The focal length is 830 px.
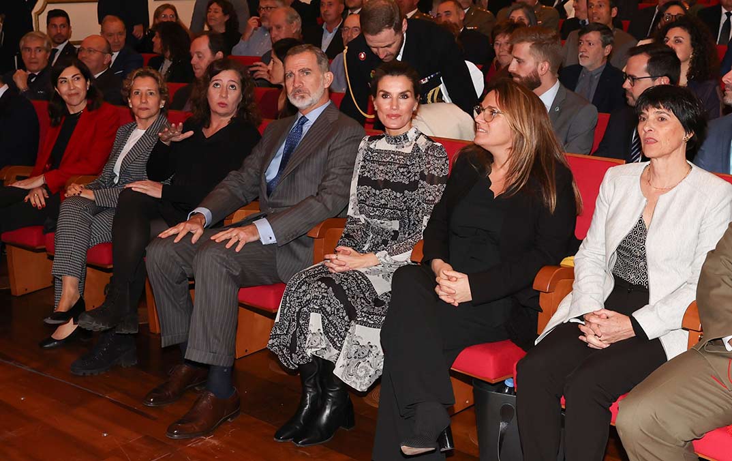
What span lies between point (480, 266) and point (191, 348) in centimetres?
107

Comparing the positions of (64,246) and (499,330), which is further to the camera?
(64,246)

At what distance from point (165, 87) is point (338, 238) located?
1.35 m

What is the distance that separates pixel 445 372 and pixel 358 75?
186 centimetres

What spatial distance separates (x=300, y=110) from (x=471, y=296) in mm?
1184

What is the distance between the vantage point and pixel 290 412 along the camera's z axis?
3.05m

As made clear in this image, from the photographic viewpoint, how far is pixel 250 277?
3.05m

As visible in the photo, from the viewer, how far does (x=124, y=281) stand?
3.41m

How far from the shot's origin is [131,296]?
11.4ft

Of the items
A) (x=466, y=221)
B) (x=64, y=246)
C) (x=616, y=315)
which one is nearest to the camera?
(x=616, y=315)

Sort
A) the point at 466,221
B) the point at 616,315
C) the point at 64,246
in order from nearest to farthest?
the point at 616,315
the point at 466,221
the point at 64,246

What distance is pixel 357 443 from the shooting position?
281 cm

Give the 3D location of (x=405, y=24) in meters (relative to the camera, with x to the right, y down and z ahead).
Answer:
(0.18, -0.95, 3.86)

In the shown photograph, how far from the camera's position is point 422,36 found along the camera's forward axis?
12.6 ft

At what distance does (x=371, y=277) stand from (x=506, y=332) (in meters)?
0.50

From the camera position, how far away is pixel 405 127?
295 cm

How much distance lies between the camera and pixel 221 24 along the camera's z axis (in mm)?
7258

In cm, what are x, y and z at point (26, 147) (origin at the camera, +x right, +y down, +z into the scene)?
(-182, -44, 447)

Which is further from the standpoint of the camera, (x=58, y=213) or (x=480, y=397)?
(x=58, y=213)

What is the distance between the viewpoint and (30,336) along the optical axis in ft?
12.4

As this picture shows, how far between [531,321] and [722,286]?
2.02ft

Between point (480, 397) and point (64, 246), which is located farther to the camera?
point (64, 246)

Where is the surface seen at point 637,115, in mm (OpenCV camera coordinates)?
(800, -338, 2457)
